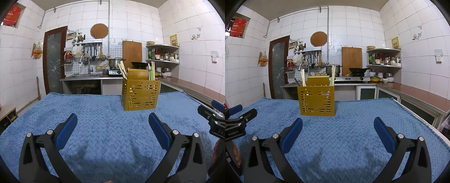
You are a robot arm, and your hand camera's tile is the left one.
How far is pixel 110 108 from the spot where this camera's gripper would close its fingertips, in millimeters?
231

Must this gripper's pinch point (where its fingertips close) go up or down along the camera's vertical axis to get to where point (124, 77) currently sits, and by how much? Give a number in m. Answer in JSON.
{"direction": "up", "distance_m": 0.083}

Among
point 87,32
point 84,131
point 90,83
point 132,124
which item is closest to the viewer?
point 84,131

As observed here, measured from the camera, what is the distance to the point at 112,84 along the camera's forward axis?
126.0 centimetres

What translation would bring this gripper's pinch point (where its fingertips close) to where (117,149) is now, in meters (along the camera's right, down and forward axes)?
(0.011, 0.104, 0.037)

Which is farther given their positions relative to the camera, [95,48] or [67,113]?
[95,48]

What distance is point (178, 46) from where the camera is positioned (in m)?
1.205

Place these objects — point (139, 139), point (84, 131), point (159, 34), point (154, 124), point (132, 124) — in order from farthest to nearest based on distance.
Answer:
point (159, 34), point (132, 124), point (84, 131), point (139, 139), point (154, 124)

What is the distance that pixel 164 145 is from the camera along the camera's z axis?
0.191ft

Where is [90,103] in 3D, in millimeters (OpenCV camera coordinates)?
(-104, 64, 407)

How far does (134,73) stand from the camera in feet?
1.246

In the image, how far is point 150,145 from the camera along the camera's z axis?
0.171 m

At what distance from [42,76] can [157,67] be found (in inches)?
105.06

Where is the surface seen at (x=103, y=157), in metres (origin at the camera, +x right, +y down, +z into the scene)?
(-0.020, 0.146, 0.143)

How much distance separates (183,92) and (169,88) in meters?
0.528

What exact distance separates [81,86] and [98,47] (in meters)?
0.813

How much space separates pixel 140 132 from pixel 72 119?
0.668ft

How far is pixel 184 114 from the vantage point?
27.8cm

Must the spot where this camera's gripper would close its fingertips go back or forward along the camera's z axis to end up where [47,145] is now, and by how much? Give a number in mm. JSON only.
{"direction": "back", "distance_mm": 87}

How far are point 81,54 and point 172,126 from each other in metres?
1.633

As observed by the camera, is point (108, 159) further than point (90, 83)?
No

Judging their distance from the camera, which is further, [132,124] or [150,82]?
[150,82]

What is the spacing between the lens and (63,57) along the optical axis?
152.9 centimetres

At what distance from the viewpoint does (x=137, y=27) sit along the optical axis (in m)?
1.506

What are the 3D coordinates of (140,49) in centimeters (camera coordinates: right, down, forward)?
(58.6, -85.2, 163.4)

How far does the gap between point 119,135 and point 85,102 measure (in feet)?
0.820

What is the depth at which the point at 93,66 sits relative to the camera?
5.304 ft
